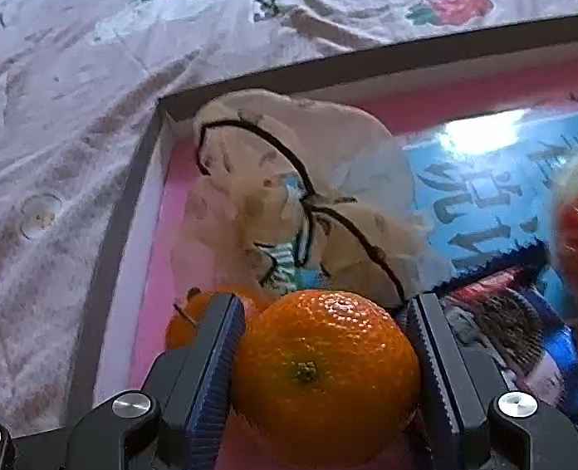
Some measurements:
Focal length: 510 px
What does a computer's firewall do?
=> Filters network traffic
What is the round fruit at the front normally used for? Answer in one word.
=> Eating
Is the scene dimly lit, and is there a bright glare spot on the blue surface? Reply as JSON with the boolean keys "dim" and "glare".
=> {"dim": true, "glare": true}
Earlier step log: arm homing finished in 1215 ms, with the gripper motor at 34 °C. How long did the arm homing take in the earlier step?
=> 1215 ms
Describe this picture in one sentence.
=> A dark gripper is around an orange citrus fruit in a pink and blue tray, with a sheer, pale bag-like item with a dark cord and a shiny, crinkled item nearby, all on a wrinkled, pale cloth.
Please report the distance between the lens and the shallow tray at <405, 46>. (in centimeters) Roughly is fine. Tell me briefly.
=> Roughly 26cm.
